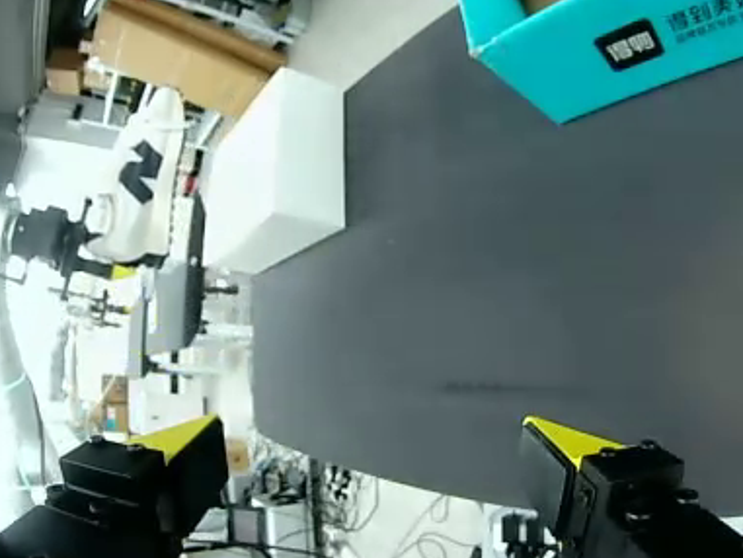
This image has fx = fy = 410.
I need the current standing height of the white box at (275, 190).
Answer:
approx. 14.1 cm
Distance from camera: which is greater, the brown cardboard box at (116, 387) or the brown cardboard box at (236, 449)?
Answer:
the brown cardboard box at (116, 387)
